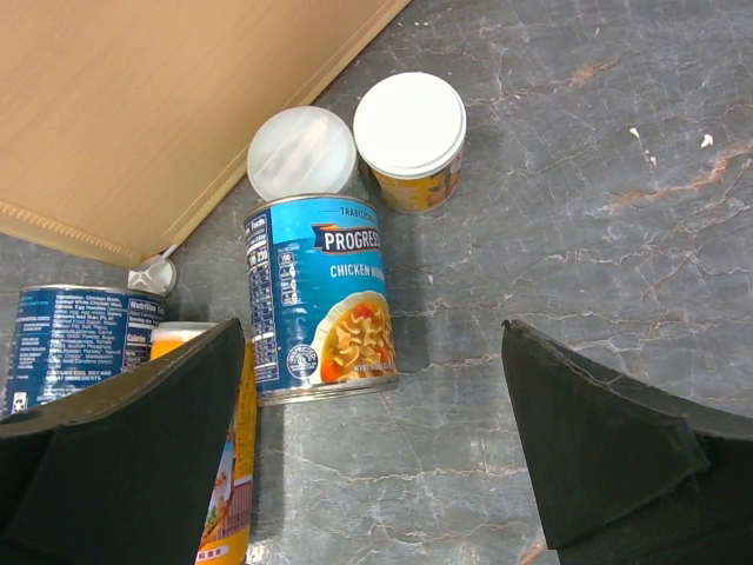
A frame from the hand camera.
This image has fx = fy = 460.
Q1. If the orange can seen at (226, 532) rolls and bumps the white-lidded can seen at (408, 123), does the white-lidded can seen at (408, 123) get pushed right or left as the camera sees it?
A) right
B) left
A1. A

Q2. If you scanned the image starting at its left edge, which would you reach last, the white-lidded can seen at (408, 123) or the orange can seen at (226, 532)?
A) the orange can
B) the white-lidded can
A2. B

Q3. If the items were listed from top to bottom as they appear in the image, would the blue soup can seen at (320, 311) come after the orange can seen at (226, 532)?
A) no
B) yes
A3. A

